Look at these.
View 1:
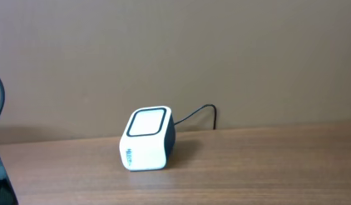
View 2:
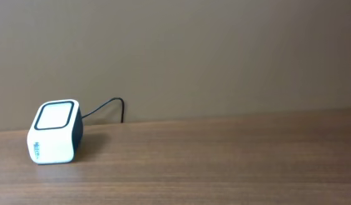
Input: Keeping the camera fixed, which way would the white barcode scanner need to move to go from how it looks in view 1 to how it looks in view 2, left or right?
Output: Left
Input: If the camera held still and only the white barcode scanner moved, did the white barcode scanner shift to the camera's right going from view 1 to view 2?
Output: No
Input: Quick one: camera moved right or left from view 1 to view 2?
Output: Right
